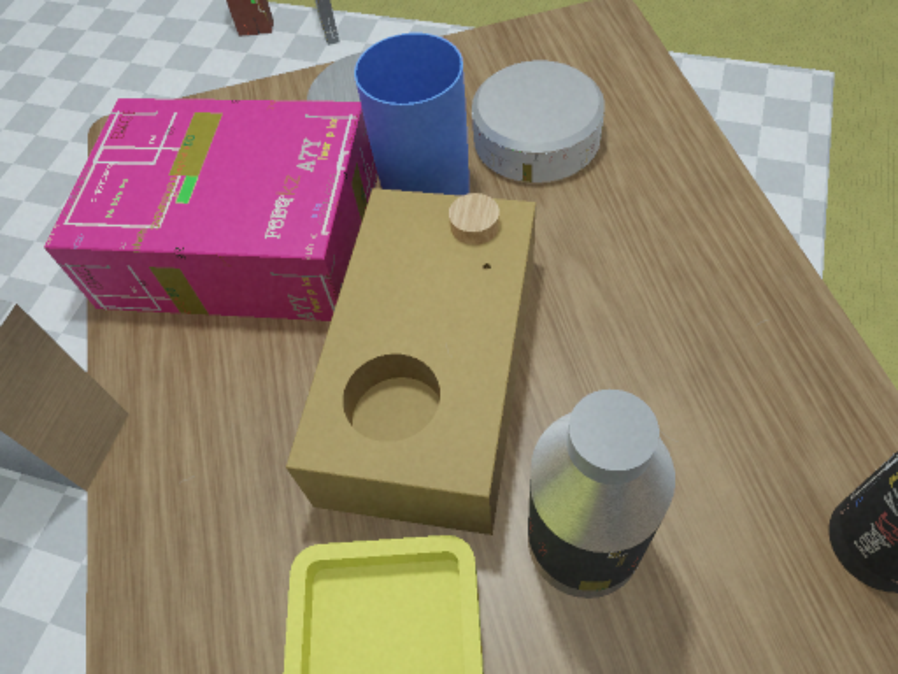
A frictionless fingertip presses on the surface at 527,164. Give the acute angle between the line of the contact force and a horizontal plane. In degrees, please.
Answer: 0
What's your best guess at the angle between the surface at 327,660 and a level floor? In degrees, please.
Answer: 0
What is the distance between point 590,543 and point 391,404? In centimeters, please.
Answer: 13.4
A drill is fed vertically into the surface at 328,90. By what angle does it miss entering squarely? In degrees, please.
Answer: 0
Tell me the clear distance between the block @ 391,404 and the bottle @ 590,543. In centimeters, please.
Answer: 1.7
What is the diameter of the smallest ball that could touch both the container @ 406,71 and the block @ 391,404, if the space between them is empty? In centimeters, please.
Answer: 1.5
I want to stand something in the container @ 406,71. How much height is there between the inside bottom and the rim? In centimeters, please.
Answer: 9.6
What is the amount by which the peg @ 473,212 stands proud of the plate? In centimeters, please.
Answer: 1.1
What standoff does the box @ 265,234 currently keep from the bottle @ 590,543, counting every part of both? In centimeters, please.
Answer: 15.5
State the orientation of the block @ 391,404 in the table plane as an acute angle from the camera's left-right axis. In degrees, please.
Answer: 80
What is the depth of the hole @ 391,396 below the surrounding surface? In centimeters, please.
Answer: 2.4
